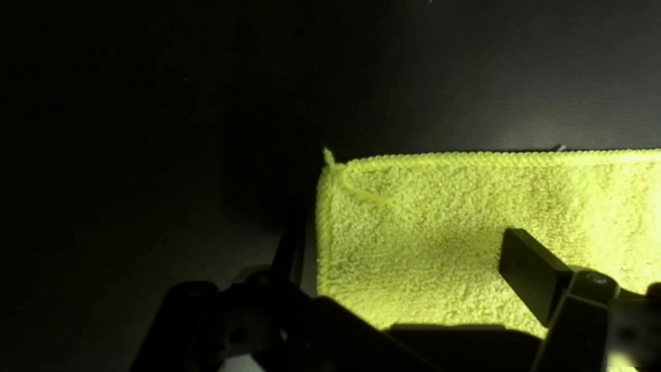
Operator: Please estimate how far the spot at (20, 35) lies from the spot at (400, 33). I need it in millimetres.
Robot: about 139 millimetres
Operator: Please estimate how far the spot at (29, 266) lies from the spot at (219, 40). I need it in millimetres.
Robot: about 124 millimetres
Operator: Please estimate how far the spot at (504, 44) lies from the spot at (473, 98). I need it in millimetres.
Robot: about 23 millimetres
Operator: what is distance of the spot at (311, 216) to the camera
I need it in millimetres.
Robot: about 160 millimetres
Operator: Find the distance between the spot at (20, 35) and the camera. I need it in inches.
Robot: about 5.4 inches
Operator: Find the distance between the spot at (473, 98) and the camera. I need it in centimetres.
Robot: about 15.2 centimetres
